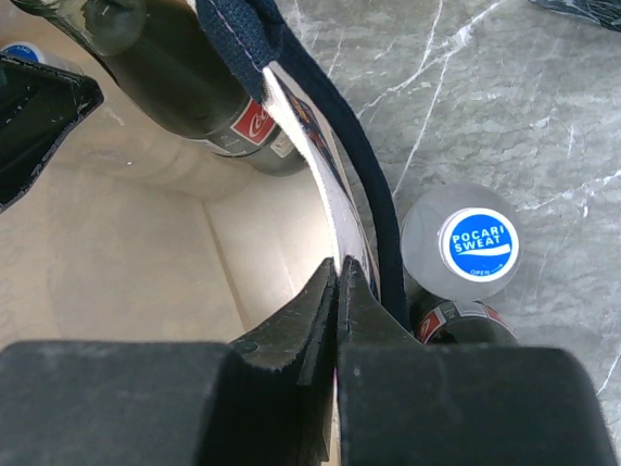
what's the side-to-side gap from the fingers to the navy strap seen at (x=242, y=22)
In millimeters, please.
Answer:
From here, 28 mm to the left.
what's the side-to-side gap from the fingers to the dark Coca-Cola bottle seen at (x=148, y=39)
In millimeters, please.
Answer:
From here, 73 mm to the left.
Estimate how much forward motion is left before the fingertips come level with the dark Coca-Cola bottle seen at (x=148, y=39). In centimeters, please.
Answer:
Approx. 7.0 cm.
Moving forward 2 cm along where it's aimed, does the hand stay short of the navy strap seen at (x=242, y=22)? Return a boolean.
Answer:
true
